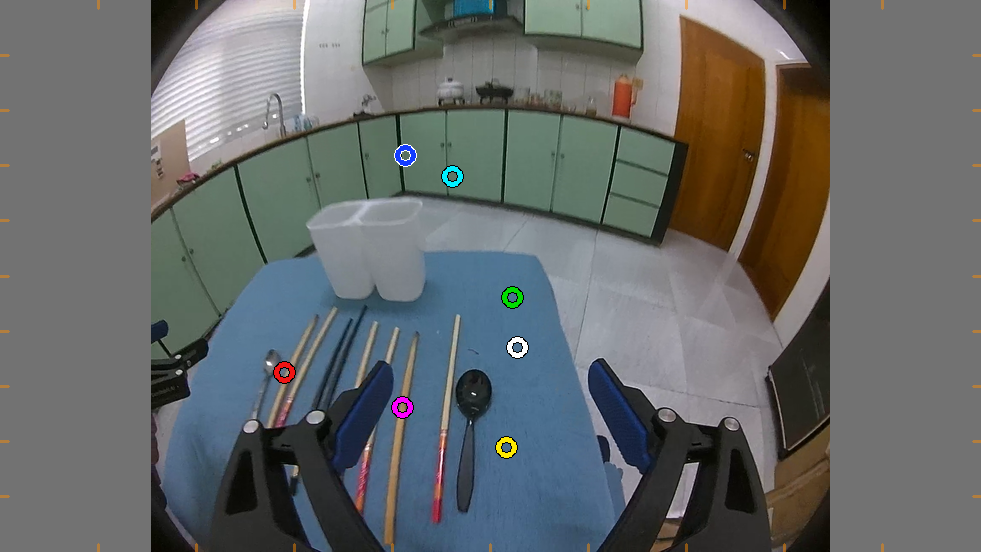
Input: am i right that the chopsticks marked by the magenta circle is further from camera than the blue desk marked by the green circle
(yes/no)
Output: no
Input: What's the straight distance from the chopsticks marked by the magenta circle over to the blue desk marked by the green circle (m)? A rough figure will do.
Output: 0.21
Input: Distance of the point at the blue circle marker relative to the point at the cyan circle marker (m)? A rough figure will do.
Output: 0.49
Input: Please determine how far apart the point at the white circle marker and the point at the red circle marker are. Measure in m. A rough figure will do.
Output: 0.29
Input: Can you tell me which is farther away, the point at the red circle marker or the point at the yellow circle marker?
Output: point at the red circle marker
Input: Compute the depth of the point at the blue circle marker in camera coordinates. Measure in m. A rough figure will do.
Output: 1.92
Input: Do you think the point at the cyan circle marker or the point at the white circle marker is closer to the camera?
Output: point at the white circle marker
